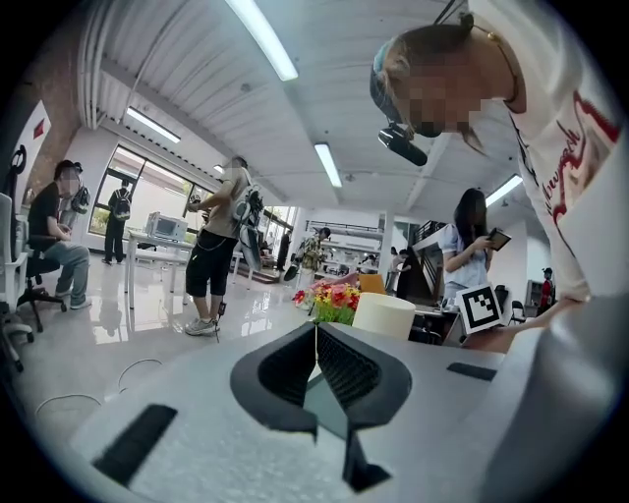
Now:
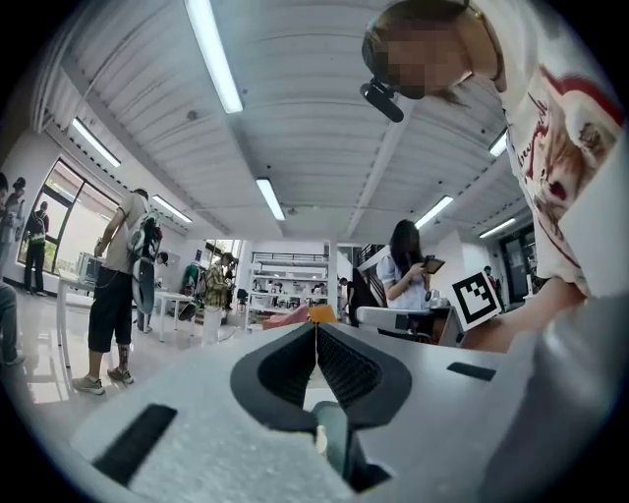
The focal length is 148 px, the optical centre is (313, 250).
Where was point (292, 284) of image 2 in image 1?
[344, 252]
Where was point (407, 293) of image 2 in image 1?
[467, 267]
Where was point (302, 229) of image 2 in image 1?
[359, 197]
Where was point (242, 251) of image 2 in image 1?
[297, 218]
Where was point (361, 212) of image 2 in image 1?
[423, 182]
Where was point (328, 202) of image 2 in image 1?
[388, 170]
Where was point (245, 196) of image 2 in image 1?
[302, 163]
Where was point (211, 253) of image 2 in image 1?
[268, 220]
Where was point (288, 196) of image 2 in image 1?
[346, 162]
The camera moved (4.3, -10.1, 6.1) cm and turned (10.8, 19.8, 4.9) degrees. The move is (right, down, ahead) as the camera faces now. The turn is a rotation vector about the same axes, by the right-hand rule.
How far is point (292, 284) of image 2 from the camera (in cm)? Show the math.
Same point in image 1: (344, 252)
Lens distortion: small
Corrected for the turn = (344, 252) rotated by (-10.8, -19.8, -4.9) degrees = (294, 280)
Parallax in y = 280 - 284 = -4 px, too small to triangulate
Depth by eye ≈ 375.2 cm
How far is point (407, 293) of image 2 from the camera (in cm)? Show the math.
Same point in image 1: (467, 267)
Lens distortion: too large to triangulate
Depth by eye ≈ 91.9 cm
